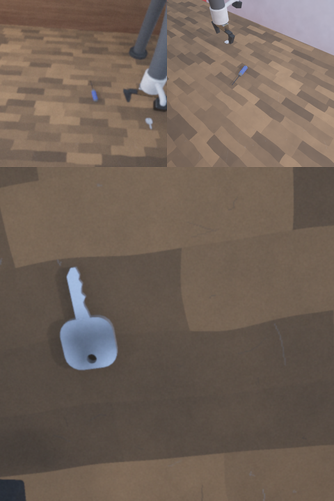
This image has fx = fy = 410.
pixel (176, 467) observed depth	0.18 m.
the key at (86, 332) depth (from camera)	0.16 m.
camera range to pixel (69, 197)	0.15 m.
